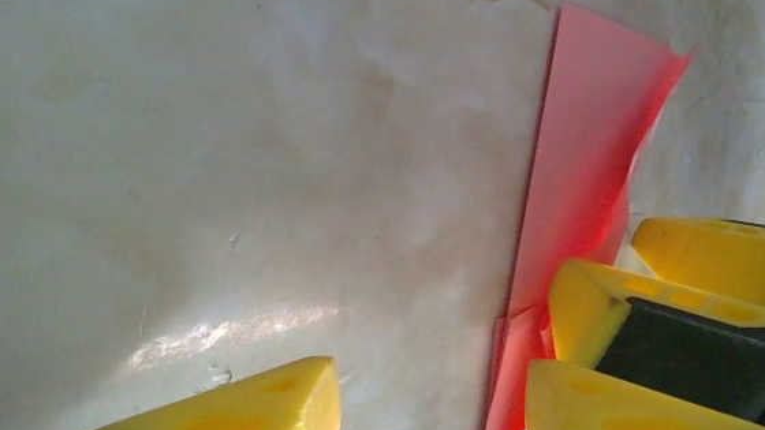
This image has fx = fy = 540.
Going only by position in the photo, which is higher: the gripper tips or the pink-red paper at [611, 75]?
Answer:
the pink-red paper at [611, 75]
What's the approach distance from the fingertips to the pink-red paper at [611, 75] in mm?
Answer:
about 125mm
